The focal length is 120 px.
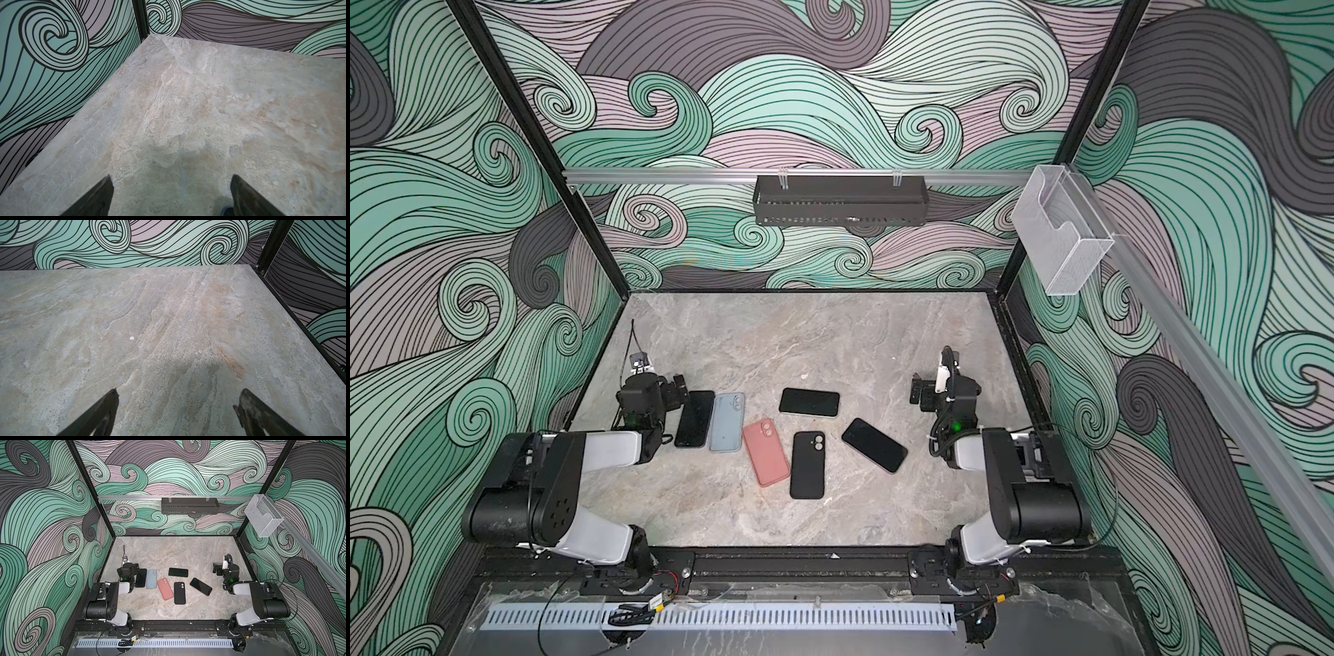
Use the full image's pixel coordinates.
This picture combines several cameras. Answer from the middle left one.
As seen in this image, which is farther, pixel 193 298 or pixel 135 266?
pixel 135 266

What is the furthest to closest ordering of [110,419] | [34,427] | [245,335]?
[245,335] → [34,427] → [110,419]

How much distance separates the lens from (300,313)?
301mm

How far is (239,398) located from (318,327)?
313 millimetres

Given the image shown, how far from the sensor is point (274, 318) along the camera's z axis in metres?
0.245

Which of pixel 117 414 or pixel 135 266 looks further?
pixel 135 266

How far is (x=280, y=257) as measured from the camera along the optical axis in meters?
0.356

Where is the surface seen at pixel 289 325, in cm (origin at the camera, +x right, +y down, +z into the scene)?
(21.3, -0.2, 23.3)

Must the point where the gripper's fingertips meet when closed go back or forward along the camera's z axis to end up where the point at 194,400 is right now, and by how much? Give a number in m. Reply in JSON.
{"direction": "forward", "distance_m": 0.063}

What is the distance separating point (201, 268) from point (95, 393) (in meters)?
0.368

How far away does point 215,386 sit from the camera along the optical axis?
6.63 inches

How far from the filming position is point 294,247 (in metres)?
0.313

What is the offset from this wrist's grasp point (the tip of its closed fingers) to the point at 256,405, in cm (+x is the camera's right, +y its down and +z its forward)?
(5.4, -0.1, -1.3)

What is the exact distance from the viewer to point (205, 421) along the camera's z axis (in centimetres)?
14.5

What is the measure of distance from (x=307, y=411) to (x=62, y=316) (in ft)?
1.423

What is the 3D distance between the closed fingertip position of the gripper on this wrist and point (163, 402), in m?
0.077

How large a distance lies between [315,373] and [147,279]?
0.376m

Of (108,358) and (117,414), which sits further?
(108,358)

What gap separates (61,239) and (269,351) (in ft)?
1.949

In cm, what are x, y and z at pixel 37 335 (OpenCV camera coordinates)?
(-26.1, 1.6, 22.6)

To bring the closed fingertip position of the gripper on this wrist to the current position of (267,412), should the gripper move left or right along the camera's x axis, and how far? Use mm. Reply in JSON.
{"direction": "right", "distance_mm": 71}

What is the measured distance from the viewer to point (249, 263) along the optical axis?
42.0 cm

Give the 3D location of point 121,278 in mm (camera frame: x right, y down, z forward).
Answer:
(-160, -125, 342)

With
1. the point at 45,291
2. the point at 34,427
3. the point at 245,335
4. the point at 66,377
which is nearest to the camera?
the point at 34,427

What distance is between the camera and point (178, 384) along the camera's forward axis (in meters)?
0.170

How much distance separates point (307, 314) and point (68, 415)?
0.477m

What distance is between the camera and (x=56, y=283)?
332mm
